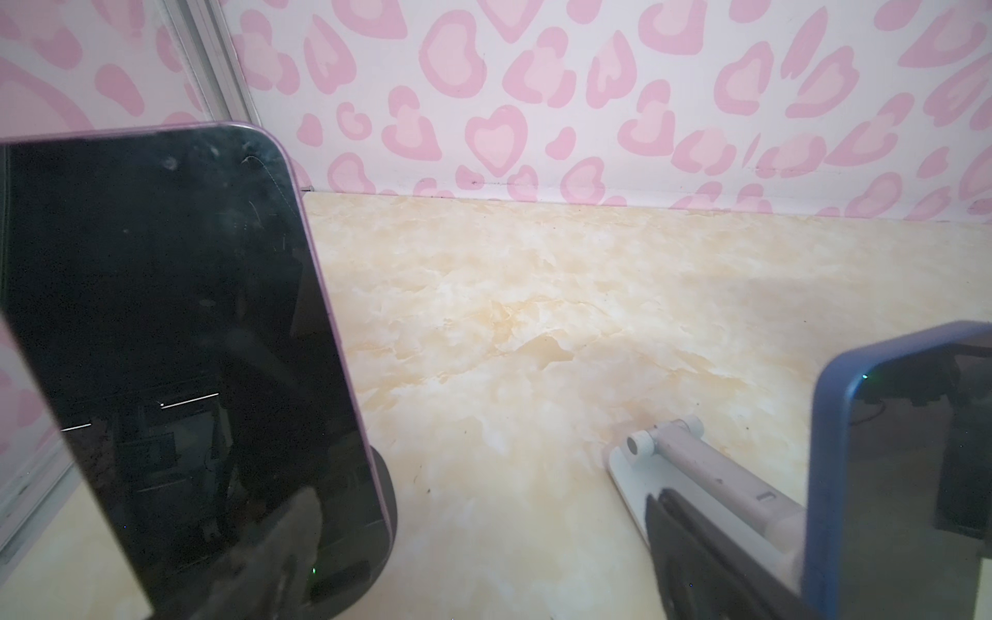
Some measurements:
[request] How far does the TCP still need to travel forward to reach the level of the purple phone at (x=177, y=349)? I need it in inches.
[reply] Roughly 0.8 inches.
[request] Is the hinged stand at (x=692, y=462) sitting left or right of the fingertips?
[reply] Right.
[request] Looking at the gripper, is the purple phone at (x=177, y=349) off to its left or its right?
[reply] Left.
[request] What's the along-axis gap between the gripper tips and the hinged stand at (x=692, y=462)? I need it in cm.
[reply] Roughly 5.7 centimetres.
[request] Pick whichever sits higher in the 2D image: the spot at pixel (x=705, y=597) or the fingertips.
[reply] The fingertips.
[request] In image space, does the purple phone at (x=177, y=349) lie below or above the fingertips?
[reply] Above.
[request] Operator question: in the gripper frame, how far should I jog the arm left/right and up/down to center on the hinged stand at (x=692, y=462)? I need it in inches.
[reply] Right 4.1 inches / down 2.0 inches.
